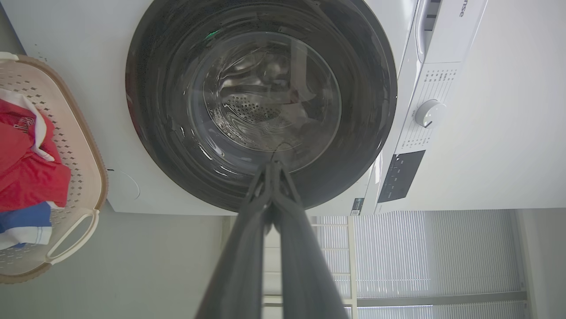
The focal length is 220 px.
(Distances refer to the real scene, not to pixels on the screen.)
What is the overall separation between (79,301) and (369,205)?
2.586ft

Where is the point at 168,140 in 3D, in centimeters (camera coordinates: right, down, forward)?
(-22.5, -2.6, 42.8)

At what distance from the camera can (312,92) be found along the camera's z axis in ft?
1.421

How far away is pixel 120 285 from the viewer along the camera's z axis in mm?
656

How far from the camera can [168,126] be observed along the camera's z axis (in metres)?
0.417

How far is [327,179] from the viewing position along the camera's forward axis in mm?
483

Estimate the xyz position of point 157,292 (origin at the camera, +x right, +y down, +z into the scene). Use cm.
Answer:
(-50.3, 56.2, 85.0)

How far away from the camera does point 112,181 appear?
548mm

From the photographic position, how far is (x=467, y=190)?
23.35 inches

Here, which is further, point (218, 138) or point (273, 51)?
point (218, 138)

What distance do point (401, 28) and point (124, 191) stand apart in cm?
72.6

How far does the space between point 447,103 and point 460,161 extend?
190 millimetres

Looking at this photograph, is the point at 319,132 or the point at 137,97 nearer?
the point at 137,97

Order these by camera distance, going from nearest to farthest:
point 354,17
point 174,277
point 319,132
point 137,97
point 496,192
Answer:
point 354,17
point 137,97
point 319,132
point 496,192
point 174,277

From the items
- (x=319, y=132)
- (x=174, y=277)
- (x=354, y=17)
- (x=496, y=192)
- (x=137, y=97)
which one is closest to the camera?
(x=354, y=17)

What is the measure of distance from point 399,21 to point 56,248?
2.242 ft

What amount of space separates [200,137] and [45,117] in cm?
26.9

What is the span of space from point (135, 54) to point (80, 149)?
228mm

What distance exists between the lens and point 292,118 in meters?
0.473

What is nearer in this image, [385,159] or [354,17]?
[354,17]

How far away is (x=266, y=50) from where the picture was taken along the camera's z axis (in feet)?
1.302

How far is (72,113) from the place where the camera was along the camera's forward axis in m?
0.375

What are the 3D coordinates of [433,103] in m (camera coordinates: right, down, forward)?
(0.302, -0.100, 0.421)
